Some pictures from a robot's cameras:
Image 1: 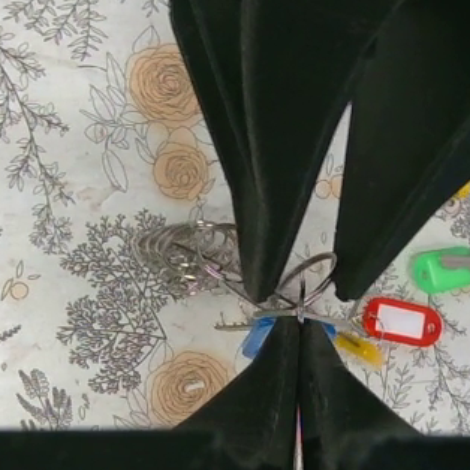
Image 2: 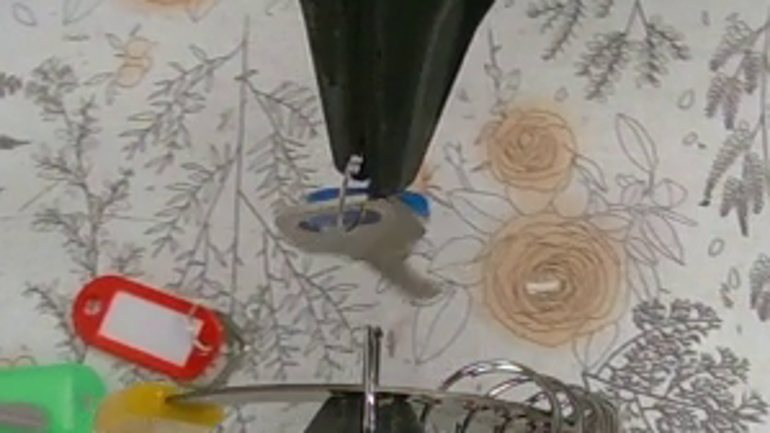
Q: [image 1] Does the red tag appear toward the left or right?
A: right
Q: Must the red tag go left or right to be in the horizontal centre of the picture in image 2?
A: right
